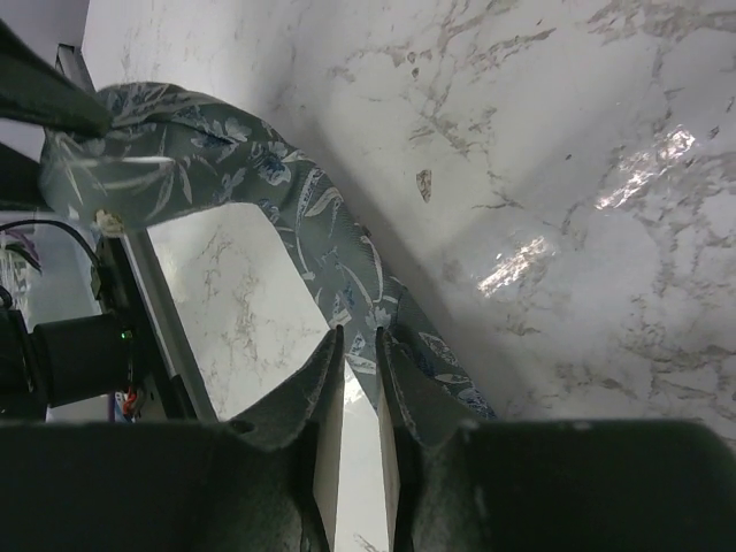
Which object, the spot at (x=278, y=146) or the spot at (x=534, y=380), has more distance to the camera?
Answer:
spot at (x=278, y=146)
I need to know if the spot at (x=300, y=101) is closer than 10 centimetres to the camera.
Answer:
No.
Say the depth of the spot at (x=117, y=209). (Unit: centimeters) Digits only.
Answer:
13.7
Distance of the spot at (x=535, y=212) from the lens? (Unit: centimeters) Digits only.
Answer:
13.0
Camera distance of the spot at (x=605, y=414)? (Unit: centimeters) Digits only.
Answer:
12.2
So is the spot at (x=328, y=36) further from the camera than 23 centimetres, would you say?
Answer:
No.
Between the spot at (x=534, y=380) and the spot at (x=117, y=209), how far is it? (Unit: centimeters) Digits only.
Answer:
13.7
